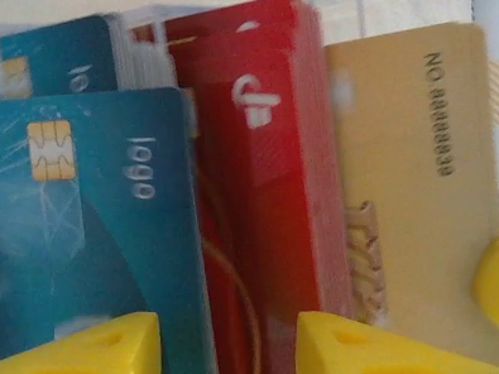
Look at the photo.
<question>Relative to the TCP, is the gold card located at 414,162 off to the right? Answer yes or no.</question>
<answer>Yes</answer>
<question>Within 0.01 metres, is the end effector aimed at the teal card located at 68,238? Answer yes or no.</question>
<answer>No</answer>
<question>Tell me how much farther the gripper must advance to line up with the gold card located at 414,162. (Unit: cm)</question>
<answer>2.2 centimetres</answer>
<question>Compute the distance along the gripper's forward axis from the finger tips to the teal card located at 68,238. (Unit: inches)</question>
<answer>0.4 inches</answer>
